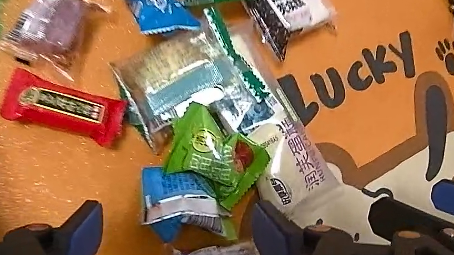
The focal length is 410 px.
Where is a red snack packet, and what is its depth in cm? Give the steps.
Location: (33, 99)
Edges: (6, 91), (121, 127)
Apparent size = sqrt((121 - 6)^2 + (127 - 91)^2) = 121 px
Physical size ≈ 7.1 cm
Distance from the camera = focal length * physical size / apparent size = 410 * 7.1 / 121 = 24.1 cm
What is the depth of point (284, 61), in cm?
30.1
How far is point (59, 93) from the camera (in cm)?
23.1
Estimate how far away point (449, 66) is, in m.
0.366
